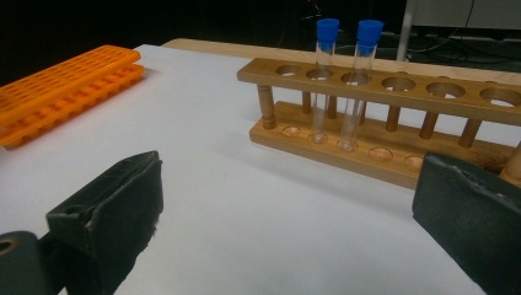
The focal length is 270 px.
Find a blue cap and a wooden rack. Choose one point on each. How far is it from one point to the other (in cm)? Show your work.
Blue cap: at (370, 27), depth ≈ 18.0 cm
Wooden rack: at (395, 144), depth ≈ 24.5 cm
Offset in the image plane ≈ 9.3 cm
Depth offset = 24.5 - 18.0 = 6.5 cm
Distance = √(offset in the image plane² + depth offset²) = √(9.3² + 6.5²) = 11.3 cm
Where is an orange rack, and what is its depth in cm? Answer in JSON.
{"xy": [50, 95], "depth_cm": 38.0}
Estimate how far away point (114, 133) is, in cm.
36.1
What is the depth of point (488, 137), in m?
0.254
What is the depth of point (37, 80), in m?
0.424
